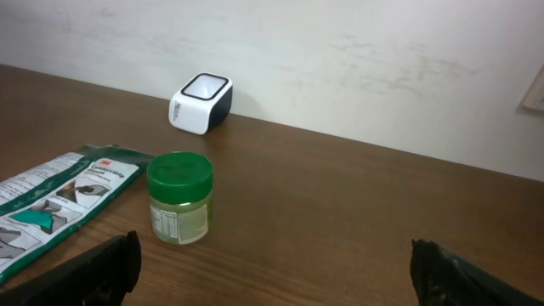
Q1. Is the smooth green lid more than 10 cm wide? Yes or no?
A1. no

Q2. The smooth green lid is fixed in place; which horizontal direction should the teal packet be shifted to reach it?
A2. right

